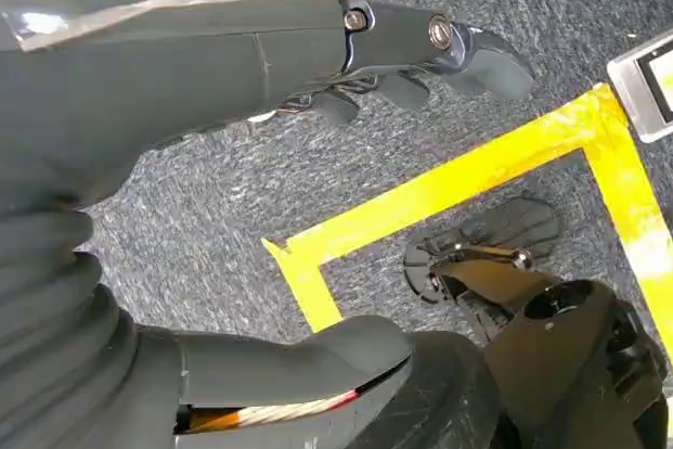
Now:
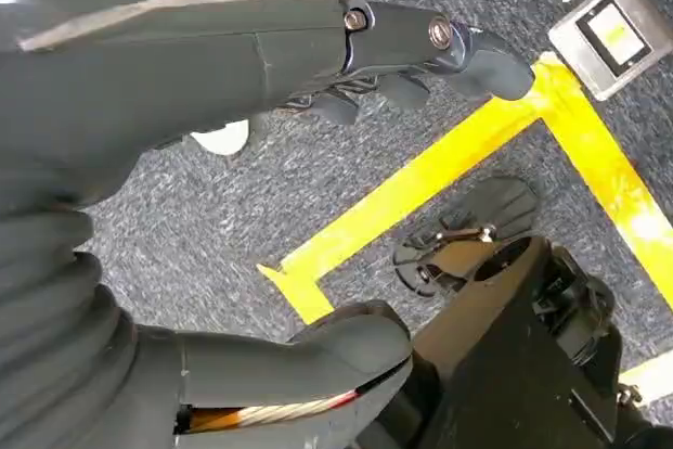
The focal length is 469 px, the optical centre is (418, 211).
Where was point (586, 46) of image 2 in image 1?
[643, 85]
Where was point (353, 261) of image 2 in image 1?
[361, 254]
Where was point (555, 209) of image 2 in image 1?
[576, 241]
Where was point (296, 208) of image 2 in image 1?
[313, 189]
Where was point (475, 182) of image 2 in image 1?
[501, 199]
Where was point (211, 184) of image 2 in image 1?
[230, 148]
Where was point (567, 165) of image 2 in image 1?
[597, 199]
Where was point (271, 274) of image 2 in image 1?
[274, 251]
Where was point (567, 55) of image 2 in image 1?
[621, 91]
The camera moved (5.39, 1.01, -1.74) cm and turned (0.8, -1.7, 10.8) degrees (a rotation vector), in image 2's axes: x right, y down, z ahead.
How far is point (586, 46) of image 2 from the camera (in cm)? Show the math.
In image 1: (643, 85)
Lens distortion: small
With the camera's turn undone = (643, 85) rotated by (-0.8, 1.7, -10.8) degrees = (632, 49)
Disparity in x = 632 - 586 = 46 px
Pixels from centre = 632 - 418 = 214 px
Depth = (focal length * move right - pixels from centre * move ahead) / disparity = (469 * 5.39 - 214 * (-1.74)) / 46 = (2527.91 - (-372.36)) / 46 = 2900.27 / 46 = 63.0 cm
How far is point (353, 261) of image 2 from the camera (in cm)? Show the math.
In image 1: (361, 254)
Lens distortion: small
With the camera's turn undone = (361, 254) rotated by (-0.8, 1.7, -10.8) degrees = (385, 269)
Disparity in x = 385 - 353 = 32 px
Pixels from centre = 385 - 418 = -33 px
Depth = (focal length * move right - pixels from centre * move ahead) / disparity = (469 * 5.39 - (-33) * (-1.74)) / 32 = (2527.91 - 57.42) / 32 = 2470.49 / 32 = 77.2 cm
